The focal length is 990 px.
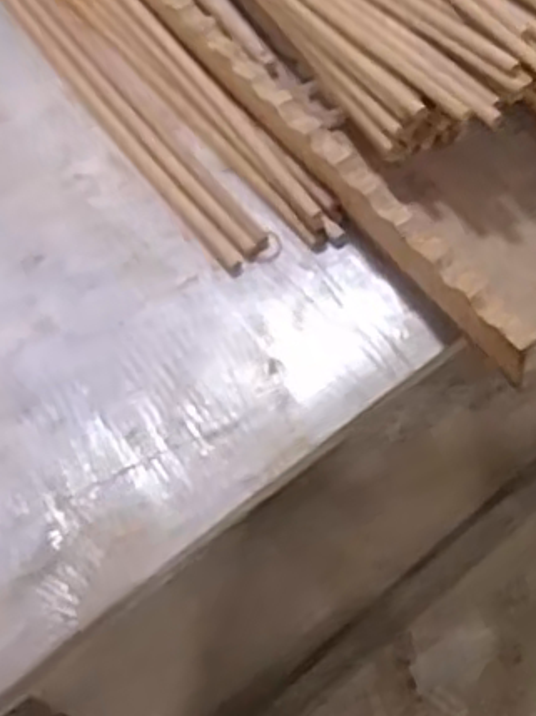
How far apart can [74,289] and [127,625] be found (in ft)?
2.56

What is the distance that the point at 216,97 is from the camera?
919 millimetres

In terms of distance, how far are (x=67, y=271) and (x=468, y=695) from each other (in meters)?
0.87

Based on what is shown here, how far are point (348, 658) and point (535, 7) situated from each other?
97.0cm

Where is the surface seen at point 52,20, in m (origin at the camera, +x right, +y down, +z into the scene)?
(-0.226, -0.352, 1.035)

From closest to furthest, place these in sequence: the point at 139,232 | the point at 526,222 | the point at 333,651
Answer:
the point at 526,222 → the point at 139,232 → the point at 333,651

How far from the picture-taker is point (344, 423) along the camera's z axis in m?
0.79

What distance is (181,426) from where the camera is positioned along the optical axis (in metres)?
0.81

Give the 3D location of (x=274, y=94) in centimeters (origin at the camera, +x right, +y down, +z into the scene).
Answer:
(0.4, -22.9, 85.1)

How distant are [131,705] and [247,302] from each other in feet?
2.70

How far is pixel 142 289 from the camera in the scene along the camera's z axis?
86.9 centimetres

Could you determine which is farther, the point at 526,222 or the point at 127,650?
the point at 127,650

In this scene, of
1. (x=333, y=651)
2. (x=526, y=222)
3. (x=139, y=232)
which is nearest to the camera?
(x=526, y=222)

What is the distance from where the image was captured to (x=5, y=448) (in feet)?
2.66

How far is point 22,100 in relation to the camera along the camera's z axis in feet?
3.24

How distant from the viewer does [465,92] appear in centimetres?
75.7

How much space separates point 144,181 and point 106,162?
4.4 centimetres

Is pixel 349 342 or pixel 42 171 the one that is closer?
pixel 349 342

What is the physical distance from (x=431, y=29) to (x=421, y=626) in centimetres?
92.1

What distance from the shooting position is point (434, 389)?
1.60 m

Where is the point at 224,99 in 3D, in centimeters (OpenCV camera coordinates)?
(-4.2, -24.0, 91.4)

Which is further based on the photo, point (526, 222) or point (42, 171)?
point (42, 171)

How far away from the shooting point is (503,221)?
2.699ft
